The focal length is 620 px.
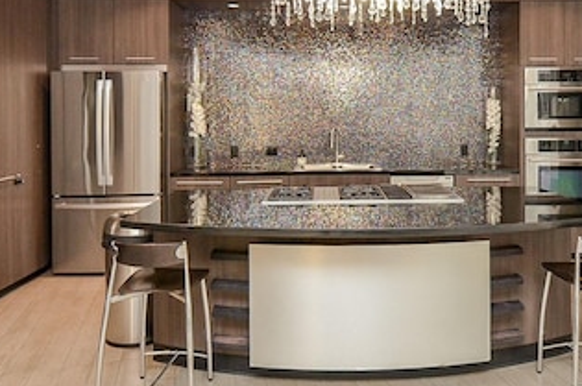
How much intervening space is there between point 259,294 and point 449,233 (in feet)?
3.50

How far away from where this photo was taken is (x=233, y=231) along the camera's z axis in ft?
9.49

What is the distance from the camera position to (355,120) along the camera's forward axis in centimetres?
619

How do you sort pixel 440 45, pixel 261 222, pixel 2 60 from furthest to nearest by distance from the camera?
pixel 440 45
pixel 2 60
pixel 261 222

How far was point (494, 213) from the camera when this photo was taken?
3157mm

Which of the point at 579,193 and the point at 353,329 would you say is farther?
the point at 579,193

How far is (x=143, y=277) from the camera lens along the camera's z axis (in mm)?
3165

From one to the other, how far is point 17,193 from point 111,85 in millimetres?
1140

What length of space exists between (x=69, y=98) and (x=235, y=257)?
2831 millimetres

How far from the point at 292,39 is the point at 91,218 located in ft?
8.29

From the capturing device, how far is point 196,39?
6.18m

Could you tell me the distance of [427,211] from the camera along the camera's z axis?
10.6ft

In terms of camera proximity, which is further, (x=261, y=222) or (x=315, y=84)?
(x=315, y=84)

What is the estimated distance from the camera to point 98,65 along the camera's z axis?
574 centimetres

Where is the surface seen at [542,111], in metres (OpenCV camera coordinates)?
(2.38, -0.77, 5.64)

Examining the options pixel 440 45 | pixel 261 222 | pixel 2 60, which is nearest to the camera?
pixel 261 222

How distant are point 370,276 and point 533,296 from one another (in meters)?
1.00

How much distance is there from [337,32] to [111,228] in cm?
346

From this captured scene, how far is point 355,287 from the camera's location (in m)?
3.18

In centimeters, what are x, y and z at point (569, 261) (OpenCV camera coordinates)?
(156, 38, 339)

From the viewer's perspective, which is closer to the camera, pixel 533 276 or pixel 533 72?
pixel 533 276

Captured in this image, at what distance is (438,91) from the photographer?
6.13 metres

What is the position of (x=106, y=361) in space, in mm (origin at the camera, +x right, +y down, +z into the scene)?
(-1037, 940, 3734)
